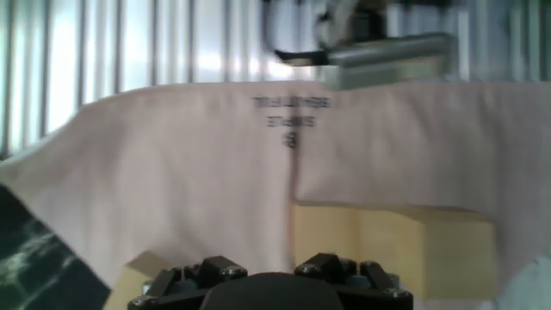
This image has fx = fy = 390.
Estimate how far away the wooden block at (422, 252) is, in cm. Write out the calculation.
True size ~ 16.6 cm
Edge pixels: (294, 252), (494, 252)
Apparent size = 494 - 294 = 200 px
Depth = focal length * true size / apparent size = 390 * 16.6 / 200 = 32.4 cm
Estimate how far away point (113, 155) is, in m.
0.424
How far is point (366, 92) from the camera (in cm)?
42.7
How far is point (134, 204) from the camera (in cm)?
42.3
